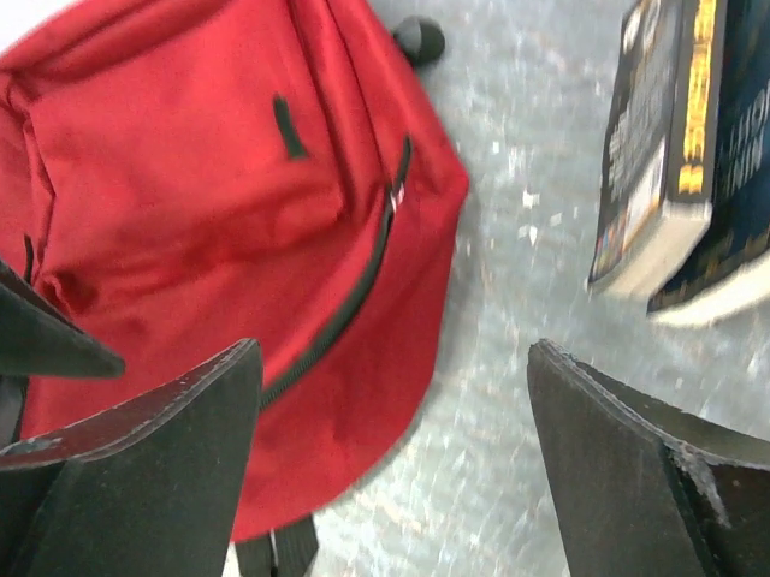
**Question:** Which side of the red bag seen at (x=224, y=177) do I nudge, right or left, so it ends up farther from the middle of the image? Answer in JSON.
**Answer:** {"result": "right"}

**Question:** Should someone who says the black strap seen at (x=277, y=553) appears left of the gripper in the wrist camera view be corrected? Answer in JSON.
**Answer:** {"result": "no"}

